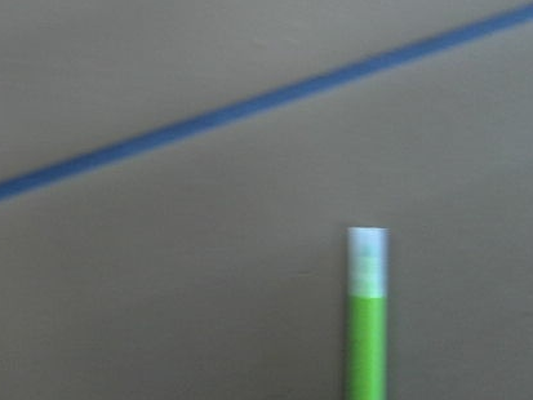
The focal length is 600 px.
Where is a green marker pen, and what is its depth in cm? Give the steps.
Pixel: (367, 351)
Edges: (346, 334), (386, 335)
Size in pixels = √((386 − 346)² + (335 − 334)²) = 40 px
Physical size ≈ 2.2 cm
Depth = focal length × physical size ÷ size in pixels = 600 × 2.2 ÷ 40 = 33.0 cm
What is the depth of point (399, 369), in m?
0.328
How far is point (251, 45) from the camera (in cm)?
34.3
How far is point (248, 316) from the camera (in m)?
0.329
